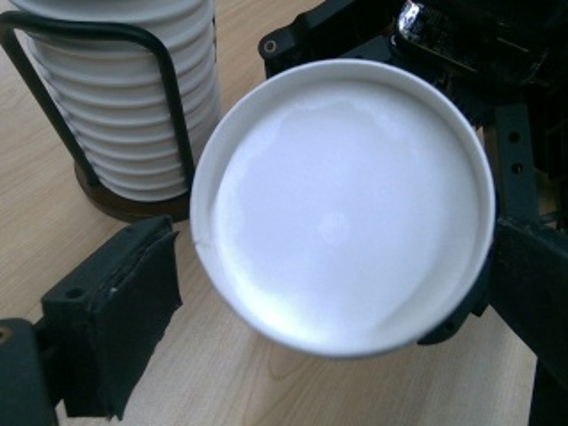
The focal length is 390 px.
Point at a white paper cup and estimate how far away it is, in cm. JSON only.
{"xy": [345, 199], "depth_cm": 9.4}
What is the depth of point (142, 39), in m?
0.152
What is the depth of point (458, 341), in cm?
22.0
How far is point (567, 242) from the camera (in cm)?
7.6
